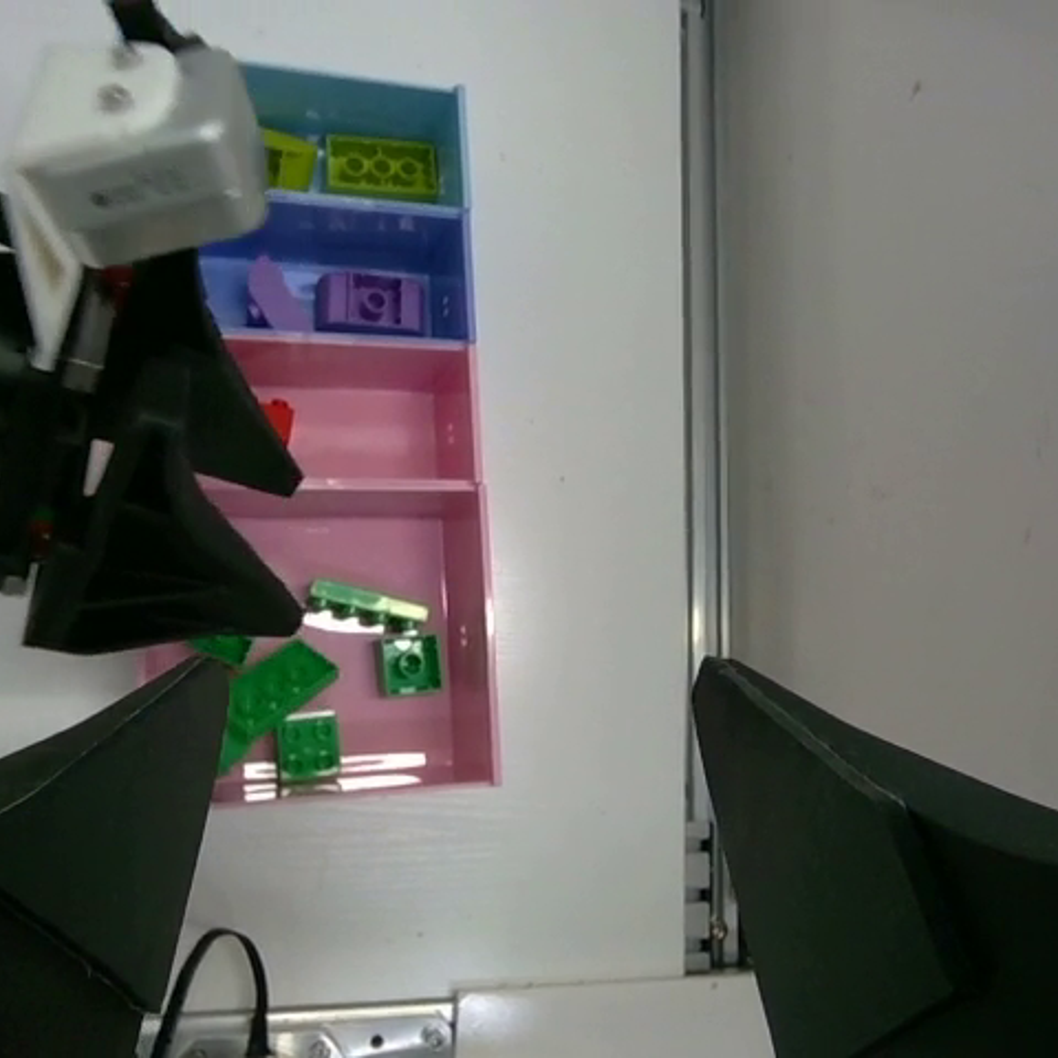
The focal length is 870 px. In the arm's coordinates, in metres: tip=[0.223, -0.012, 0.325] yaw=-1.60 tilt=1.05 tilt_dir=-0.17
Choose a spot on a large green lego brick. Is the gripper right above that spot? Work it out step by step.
Large green lego brick: at (289, 677)
Where the gripper would land: (315, 688)
Error right in the image ≈ -0.013 m
Error up in the image ≈ 0.006 m
Image right, in the arm's axes = (cos(yaw), sin(yaw)) = (cos(-1.60), sin(-1.60)) = (-0.029, -1.000)
Image up, in the arm's axes = (-sin(yaw), cos(yaw)) = (1.000, -0.029)
Move = error right * image right + error up * image up = -0.013 * (-0.029, -1.000) + 0.006 * (1.000, -0.029) = (0.006, 0.013) m
Target = tip + move = (0.223, -0.012) + (0.006, 0.013) = (0.229, 0.001) m
Distance to move = sqrt(0.006^2 + 0.013^2) = 0.014 m
Lined up (within 0.02 m)? 0.014 < 0.02, so yes
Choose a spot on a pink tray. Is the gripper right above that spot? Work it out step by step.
Pink tray: at (386, 516)
Where the gripper would land: (315, 688)
Error right in the image ≈ 0.039 m
Error up in the image ≈ 0.097 m
Image right, in the arm's axes = (cos(yaw), sin(yaw)) = (cos(-1.60), sin(-1.60)) = (-0.029, -1.000)
Image up, in the arm's axes = (-sin(yaw), cos(yaw)) = (1.000, -0.029)
Move = error right * image right + error up * image up = 0.039 * (-0.029, -1.000) + 0.097 * (1.000, -0.029) = (0.096, -0.042) m
Target = tip + move = (0.223, -0.012) + (0.096, -0.042) = (0.319, -0.054) m
Distance to move = sqrt(0.096^2 + (-0.042)^2) = 0.105 m
Lined up (within 0.02 m)? 0.105 >= 0.02, so no
